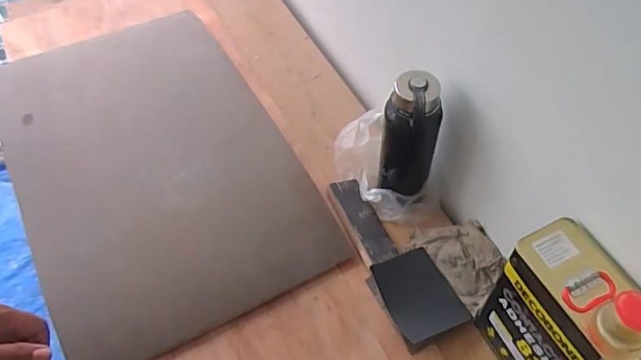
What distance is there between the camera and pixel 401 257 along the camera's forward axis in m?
0.786

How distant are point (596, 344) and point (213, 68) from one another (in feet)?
2.799

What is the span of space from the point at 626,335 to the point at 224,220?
1.929ft

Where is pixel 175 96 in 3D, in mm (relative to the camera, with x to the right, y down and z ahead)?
(-285, -165, 1014)

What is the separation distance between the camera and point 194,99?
1.008 metres

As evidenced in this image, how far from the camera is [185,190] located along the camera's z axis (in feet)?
2.845

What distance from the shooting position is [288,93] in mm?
1094

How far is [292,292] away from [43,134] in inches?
21.47

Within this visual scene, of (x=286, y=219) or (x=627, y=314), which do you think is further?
(x=286, y=219)

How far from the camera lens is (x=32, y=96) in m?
1.001

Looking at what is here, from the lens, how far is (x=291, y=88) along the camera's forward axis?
110.3cm

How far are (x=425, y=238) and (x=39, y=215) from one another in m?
0.618

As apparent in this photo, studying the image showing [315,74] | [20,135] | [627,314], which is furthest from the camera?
[315,74]

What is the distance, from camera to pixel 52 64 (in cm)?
109.3

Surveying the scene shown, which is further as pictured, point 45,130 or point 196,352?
point 45,130

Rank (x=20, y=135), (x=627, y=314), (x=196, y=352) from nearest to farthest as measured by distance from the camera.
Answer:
(x=627, y=314), (x=196, y=352), (x=20, y=135)

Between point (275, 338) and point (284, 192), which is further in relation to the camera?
point (284, 192)

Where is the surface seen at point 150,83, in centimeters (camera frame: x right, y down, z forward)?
(-33.6, -19.3, 102.9)

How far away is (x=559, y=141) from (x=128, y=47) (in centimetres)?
87.9

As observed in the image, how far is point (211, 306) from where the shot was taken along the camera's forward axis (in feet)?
2.560

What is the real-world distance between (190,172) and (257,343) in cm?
31.7

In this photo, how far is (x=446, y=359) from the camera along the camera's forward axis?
0.744 meters

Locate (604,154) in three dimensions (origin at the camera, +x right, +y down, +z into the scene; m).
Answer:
(0.439, -0.039, 0.749)
